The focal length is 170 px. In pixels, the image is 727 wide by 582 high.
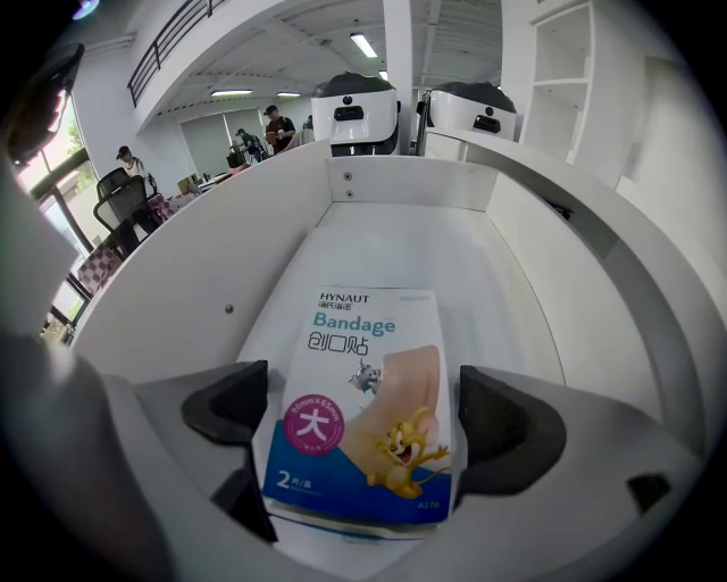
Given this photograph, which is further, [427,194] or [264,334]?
[427,194]

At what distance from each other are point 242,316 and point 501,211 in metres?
0.359

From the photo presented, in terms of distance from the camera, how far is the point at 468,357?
10.7cm

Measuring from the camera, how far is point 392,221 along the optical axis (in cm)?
24.4

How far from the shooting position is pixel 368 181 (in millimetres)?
268

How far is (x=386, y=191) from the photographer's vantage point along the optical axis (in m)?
0.275

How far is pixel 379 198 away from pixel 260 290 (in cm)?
24.6

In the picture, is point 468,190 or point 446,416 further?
point 468,190

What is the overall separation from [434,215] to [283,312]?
0.254 m

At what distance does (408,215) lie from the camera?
255 mm

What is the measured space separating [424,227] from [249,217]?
0.694 ft

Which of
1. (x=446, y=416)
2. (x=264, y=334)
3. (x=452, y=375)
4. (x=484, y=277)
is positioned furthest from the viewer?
(x=484, y=277)

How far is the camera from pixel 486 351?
10.9cm

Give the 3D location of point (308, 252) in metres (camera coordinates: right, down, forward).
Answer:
(-0.064, -0.038, 0.199)

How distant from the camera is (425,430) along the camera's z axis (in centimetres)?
6.6

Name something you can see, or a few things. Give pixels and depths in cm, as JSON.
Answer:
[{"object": "flat bandage packet", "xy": [365, 387], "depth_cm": 8.4}]

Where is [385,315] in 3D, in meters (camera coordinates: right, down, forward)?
(0.016, 0.021, 0.114)

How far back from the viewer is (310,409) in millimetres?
76
